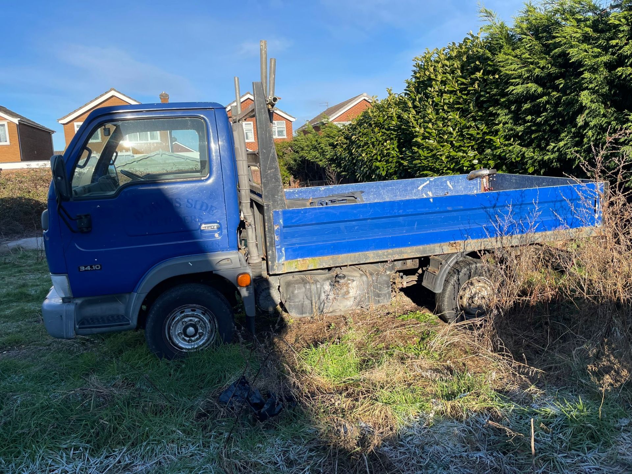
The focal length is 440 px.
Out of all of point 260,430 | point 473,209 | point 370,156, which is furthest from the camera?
point 370,156

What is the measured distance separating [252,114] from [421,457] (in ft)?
11.5

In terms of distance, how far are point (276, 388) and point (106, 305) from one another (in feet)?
5.76

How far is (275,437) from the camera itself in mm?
3010

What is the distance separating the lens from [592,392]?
324cm

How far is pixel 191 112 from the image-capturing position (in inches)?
153

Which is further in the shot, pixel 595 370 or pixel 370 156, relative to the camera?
pixel 370 156

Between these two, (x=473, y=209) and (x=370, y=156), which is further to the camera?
(x=370, y=156)

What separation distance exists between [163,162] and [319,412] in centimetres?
250

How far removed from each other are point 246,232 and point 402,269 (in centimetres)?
175

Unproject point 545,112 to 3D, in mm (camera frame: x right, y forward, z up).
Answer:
(3199, 6074, 1734)

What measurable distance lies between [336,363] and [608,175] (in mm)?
4342

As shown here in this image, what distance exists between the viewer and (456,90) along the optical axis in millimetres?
7910

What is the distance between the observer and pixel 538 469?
2.61m

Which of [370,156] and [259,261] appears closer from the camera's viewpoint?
[259,261]

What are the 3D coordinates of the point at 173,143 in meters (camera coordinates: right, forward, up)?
(-1.27, 3.90, 0.84)

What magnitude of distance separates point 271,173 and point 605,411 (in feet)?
10.6

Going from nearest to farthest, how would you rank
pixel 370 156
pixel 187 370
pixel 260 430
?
pixel 260 430
pixel 187 370
pixel 370 156

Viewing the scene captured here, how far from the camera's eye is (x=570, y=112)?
5.62 m

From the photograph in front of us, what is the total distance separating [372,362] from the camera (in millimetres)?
3785

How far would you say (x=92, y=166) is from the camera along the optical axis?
3.78 metres

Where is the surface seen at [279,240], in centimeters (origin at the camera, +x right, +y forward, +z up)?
(-35, 415, -3)

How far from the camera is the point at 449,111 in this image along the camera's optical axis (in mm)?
8016
